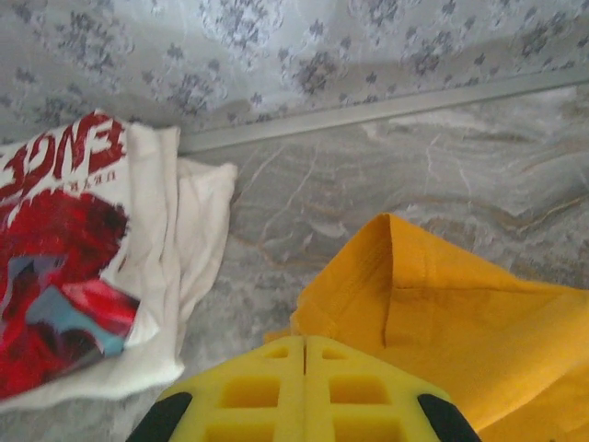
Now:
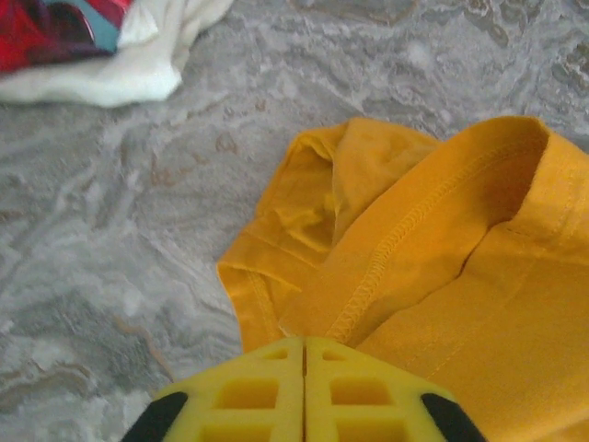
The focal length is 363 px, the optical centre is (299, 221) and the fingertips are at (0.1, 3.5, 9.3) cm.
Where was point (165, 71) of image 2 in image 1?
[170, 368]
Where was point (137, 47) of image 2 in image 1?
[142, 346]
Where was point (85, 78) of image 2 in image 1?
[94, 386]
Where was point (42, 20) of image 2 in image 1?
[57, 346]
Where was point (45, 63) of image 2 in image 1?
[57, 378]
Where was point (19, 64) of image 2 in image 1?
[33, 385]
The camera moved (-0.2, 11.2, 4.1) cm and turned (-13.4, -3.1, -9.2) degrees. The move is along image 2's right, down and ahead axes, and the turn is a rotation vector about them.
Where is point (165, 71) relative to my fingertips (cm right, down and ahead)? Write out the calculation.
Same point in image 1: (170, 368)
Lens distortion: small
Corrected for the turn = (170, 368) rotated by (13.4, 3.1, 9.2) degrees = (185, 256)
Parallax in y = 256 - 71 = 185 px
Pixels from centre = 256 - 221 = 35 px
Depth = (focal length · move down - pixels from centre · move ahead) / parallax = (363 · 11.2 - 35 · 4.1) / 185 = (4065.6 - 143.5) / 185 = 3922.1 / 185 = 21.2 cm
Right of the camera ≈ -7.9 cm
Down from the camera ≈ -8.9 cm
From the fingertips = (right, down, depth) - fingertips = (-7.9, -8.9, 21.2) - (0.1, 3.5, 9.3) = (-8.0, -12.4, 11.9) cm
Would the fingertips close on that exact spot? no
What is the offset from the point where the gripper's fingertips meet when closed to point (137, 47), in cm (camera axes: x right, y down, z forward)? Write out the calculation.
Same point in image 1: (142, 346)
Lens distortion: small
Corrected for the turn = (142, 346) rotated by (13.4, 3.1, 9.2) degrees = (161, 232)
Parallax in y = 232 - 47 = 185 px
Pixels from centre = 232 - 221 = 11 px
Depth = (focal length · move down - pixels from centre · move ahead) / parallax = (363 · 11.2 - 11 · 4.1) / 185 = (4065.6 - 45.1) / 185 = 4020.5 / 185 = 21.7 cm
Right of the camera ≈ -9.8 cm
Down from the camera ≈ -10.6 cm
From the fingertips = (right, down, depth) - fingertips = (-9.8, -10.6, 21.7) - (0.1, 3.5, 9.3) = (-9.9, -14.1, 12.4) cm
Would the fingertips close on that exact spot? no
